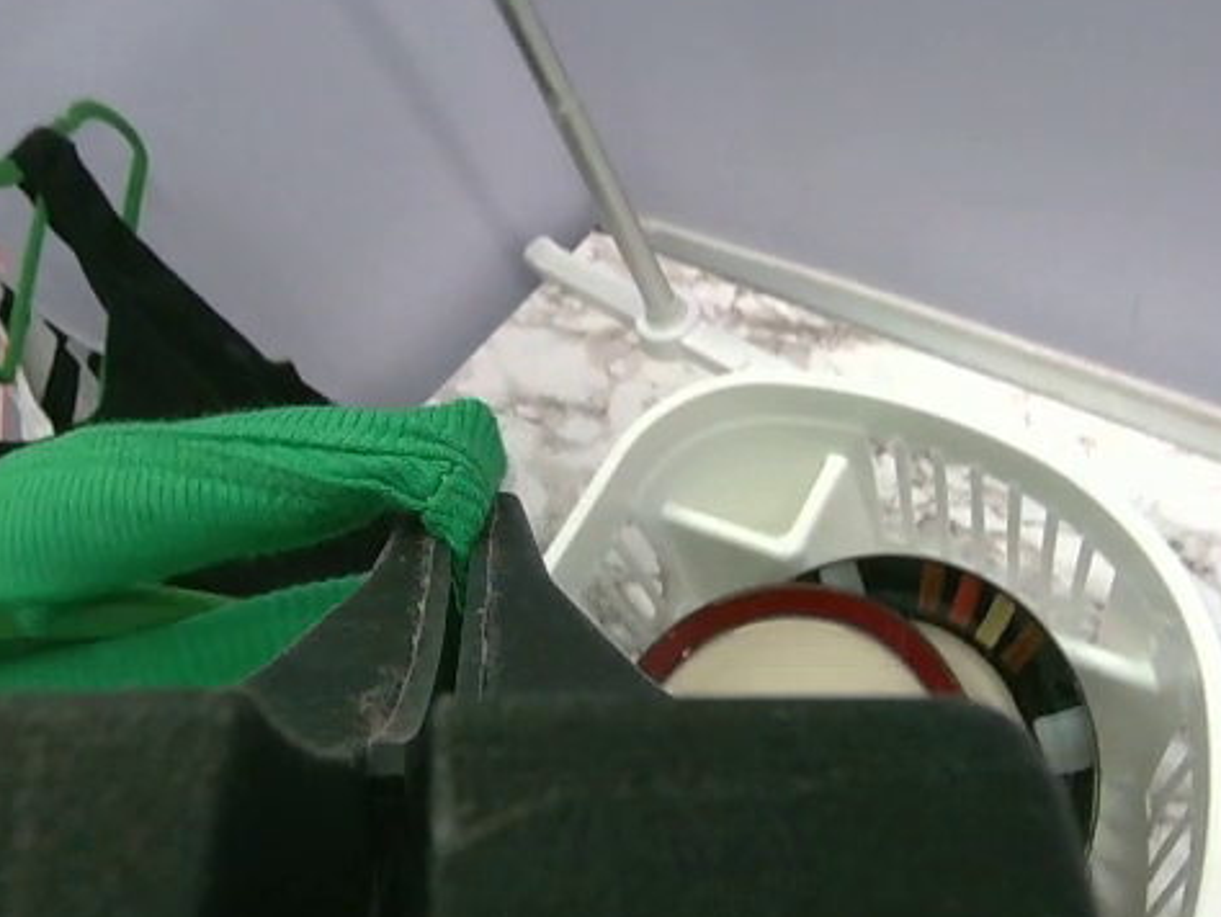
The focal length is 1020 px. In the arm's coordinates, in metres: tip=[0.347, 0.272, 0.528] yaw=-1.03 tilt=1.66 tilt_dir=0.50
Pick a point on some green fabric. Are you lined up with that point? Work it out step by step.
Green fabric: pixel (29, 583)
Spot straight below the gripper: (473, 515)
Error right in the image ≈ -0.067 m
Error up in the image ≈ -0.004 m
Image right, in the arm's axes = (cos(yaw), sin(yaw)) = (cos(-1.03), sin(-1.03)) = (0.515, -0.857)
Image up, in the arm's axes = (-sin(yaw), cos(yaw)) = (0.857, 0.515)
Move = error right * image right + error up * image up = -0.067 * (0.515, -0.857) + (-0.004) * (0.857, 0.515) = (-0.038, 0.055) m
Goal = tip + move = (0.347, 0.272) + (-0.038, 0.055) = (0.309, 0.327) m
Length of the move = sqrt((-0.038)^2 + 0.055^2) = 0.067 m
Lined up (within 0.02 m)? 0.067 >= 0.02, so no
